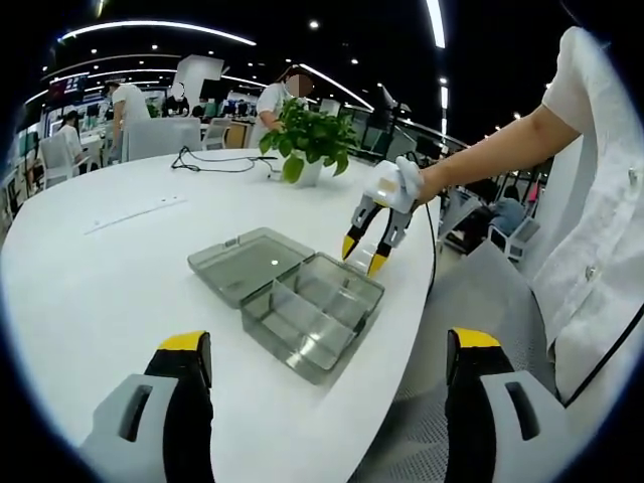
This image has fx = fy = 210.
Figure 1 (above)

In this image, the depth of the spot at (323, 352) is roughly 9 in.
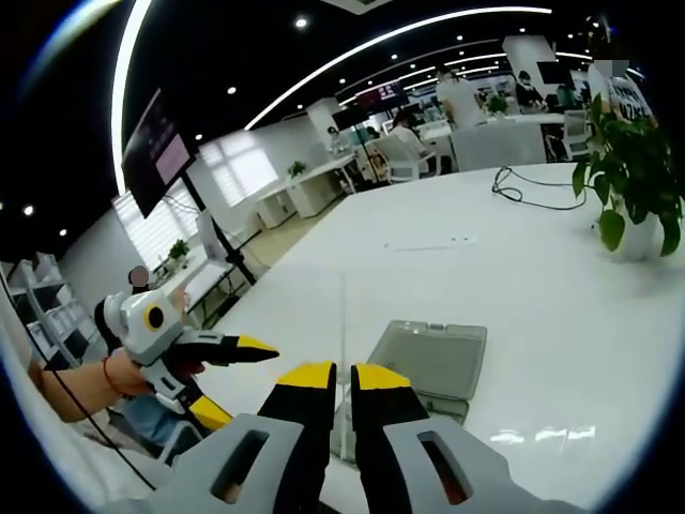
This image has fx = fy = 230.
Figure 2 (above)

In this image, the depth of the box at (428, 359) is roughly 11 in.
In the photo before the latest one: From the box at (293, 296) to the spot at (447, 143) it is 218 in.
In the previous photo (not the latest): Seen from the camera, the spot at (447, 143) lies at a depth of 165 in.
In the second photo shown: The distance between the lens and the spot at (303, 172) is 169 in.
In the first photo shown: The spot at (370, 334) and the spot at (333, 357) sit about 3 in from each other.
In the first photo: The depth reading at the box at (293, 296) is 9 in.
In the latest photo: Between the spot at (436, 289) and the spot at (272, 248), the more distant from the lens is the spot at (272, 248).
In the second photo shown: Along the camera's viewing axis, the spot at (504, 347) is 10 in out.
